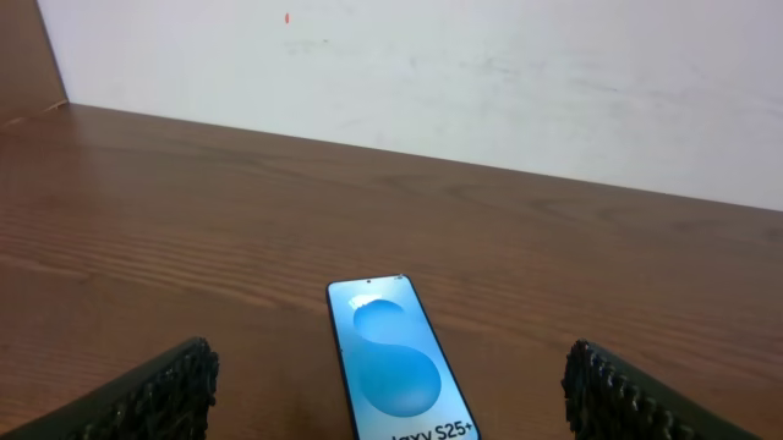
how much left or right till im lined up with the phone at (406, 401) -> 0.3 in to the right
Would the phone remain out ahead of the end effector after it moves 2 in forward? Yes or no? -> Yes
Teleop question: on the wrist feed, do I drive up or down to aim at the phone? -> Down
